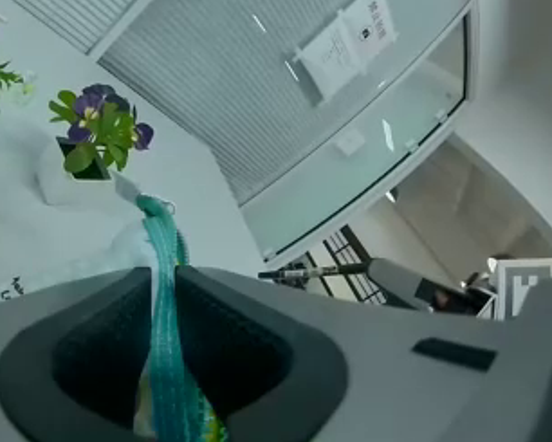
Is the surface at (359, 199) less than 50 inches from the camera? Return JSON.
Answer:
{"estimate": false}
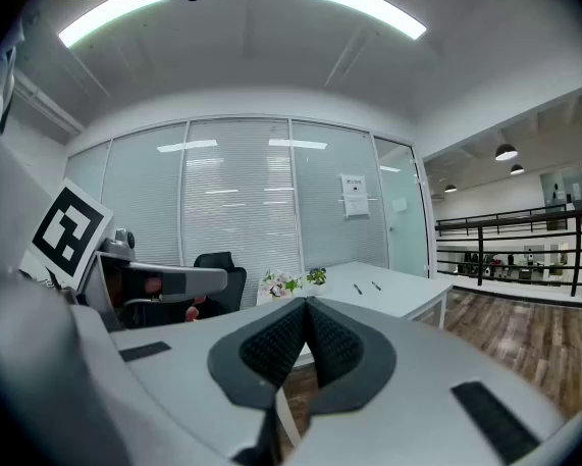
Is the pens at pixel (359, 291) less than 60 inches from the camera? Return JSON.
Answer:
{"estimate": true}
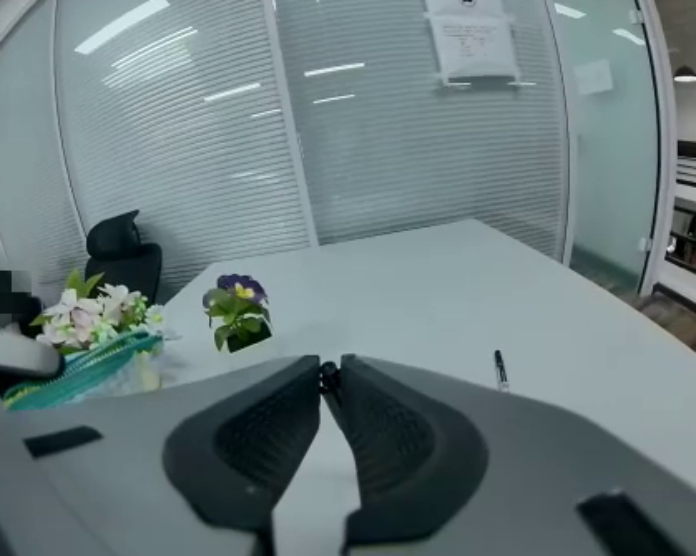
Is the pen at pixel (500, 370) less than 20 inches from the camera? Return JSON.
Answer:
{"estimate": true}
